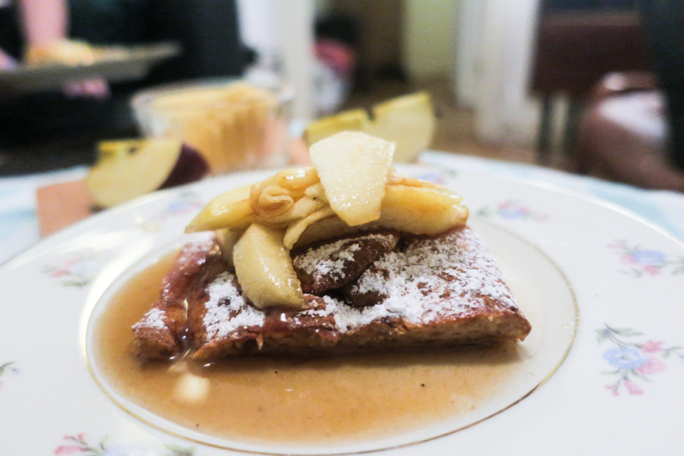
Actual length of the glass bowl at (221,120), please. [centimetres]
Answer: 9.1 cm.
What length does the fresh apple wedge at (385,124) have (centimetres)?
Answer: 7.1 cm.
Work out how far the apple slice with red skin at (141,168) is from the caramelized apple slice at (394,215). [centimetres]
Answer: 16.1 cm.
